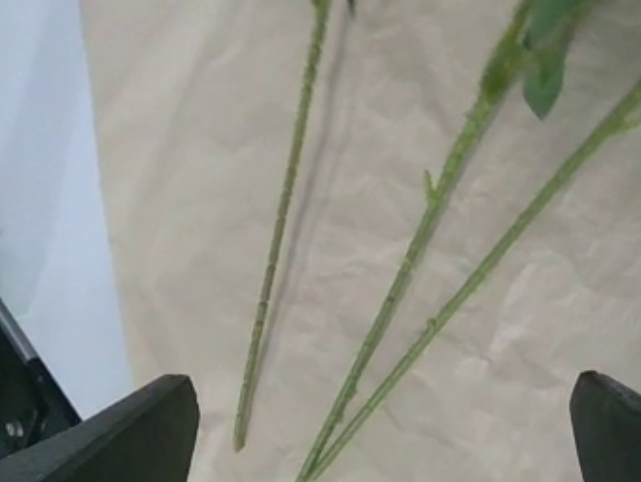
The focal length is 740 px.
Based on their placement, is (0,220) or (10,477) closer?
(10,477)

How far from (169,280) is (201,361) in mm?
55

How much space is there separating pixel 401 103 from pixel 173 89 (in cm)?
16.7

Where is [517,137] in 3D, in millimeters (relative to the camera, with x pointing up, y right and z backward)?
(44, 81, -305)

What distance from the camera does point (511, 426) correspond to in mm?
317

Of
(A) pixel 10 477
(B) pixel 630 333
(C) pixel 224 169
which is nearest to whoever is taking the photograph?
(A) pixel 10 477

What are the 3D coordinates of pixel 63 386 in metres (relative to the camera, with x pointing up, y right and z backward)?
(-0.110, -0.195, -0.568)

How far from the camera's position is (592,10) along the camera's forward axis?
0.920 ft

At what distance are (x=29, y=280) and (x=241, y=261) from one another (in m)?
0.245

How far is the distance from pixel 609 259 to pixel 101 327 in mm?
365

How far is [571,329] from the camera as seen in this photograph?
0.969 feet

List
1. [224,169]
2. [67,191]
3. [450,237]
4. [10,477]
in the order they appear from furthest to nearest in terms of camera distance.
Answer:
[67,191] > [224,169] > [450,237] > [10,477]

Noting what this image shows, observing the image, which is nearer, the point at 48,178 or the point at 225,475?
the point at 225,475

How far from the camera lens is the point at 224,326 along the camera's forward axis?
437 mm

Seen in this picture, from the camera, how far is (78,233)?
0.534m

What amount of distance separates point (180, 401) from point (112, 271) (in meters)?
0.387

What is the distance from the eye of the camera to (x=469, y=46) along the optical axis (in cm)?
32.0

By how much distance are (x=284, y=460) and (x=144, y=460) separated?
1.010ft

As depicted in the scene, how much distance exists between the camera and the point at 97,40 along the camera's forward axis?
19.69 inches

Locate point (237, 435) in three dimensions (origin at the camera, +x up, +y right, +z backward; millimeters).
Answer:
(-115, -50, -436)

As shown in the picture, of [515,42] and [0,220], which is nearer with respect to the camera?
[515,42]

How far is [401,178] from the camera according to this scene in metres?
0.346

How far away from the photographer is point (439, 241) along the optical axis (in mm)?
333
